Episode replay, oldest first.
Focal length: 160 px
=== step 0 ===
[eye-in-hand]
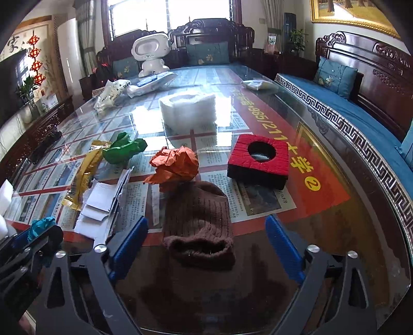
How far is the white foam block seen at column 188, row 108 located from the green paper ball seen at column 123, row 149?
~4.7 inches
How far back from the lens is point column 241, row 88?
~18.2 inches
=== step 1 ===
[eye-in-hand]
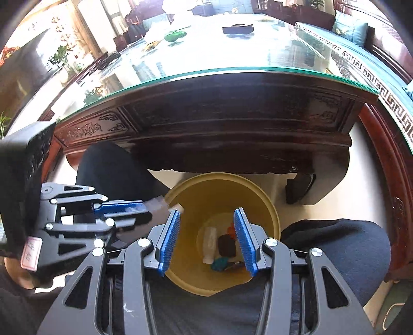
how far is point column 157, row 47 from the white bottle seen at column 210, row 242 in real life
~25.9 inches
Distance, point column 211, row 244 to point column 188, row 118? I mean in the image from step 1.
~17.0 inches
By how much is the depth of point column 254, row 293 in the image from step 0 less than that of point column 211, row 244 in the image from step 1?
16.6 inches
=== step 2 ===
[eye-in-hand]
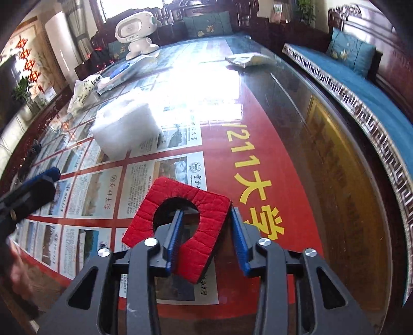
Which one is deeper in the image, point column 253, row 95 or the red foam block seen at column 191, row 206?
Point column 253, row 95
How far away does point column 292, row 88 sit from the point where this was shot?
~9.6 inches
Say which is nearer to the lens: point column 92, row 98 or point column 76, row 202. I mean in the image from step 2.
Point column 76, row 202
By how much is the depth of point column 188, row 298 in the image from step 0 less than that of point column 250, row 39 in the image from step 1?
6.2 inches
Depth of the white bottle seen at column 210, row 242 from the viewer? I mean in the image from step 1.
~20.5 inches
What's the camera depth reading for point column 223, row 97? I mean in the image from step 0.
~15.4 inches
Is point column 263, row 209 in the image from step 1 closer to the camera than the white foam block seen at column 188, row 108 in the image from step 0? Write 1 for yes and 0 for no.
0
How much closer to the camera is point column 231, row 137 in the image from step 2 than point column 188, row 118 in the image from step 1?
3.4 inches
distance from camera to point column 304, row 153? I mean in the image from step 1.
~11.1 inches
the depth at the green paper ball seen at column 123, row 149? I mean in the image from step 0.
~7.4 inches
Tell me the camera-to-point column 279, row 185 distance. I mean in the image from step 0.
~6.3 inches
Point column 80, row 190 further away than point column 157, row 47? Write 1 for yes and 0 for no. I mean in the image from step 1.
0
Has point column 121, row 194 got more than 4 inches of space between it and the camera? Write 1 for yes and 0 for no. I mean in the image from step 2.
1
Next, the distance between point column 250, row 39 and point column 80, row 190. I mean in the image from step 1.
~16.8 inches
